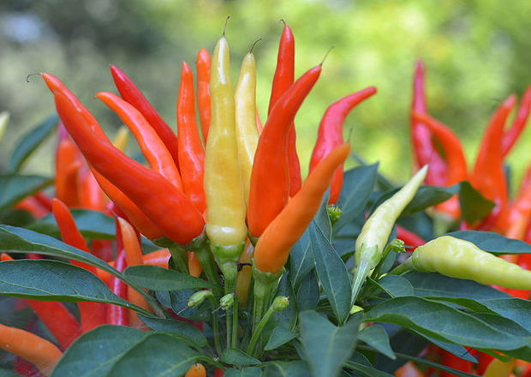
**Question:** Between the curved red pepper at x=128, y=171 and the orange chili pepper at x=297, y=214, who has larger size in reality?
A) the orange chili pepper
B) the curved red pepper
**Answer:** B)

**Question:** How far apart are the orange chili pepper at x=297, y=214 and the yellow chili pepper at x=247, y=119 in real space, point to point?
A) 8 centimeters
B) 6 centimeters
**Answer:** B)

**Question:** What distance separates the chili pepper at x=223, y=166 from the camera?
A) 27 centimeters
B) 15 centimeters
**Answer:** A)

**Question:** What would a ruler say the chili pepper at x=223, y=166 is, lengthwise?
A) 4 centimeters
B) 7 centimeters
**Answer:** B)

